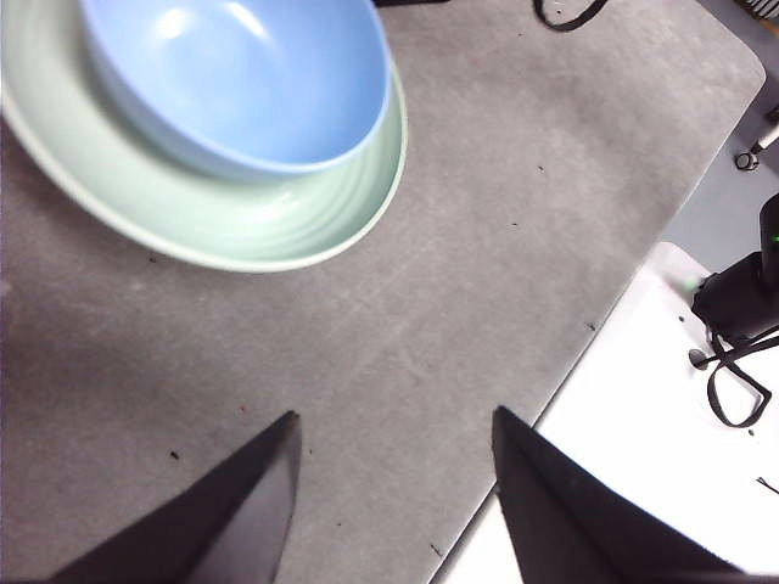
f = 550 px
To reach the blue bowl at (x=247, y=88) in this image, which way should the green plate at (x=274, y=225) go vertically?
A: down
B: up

B

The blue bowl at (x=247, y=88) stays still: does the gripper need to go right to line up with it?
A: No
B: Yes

A

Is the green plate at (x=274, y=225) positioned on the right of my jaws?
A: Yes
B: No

B

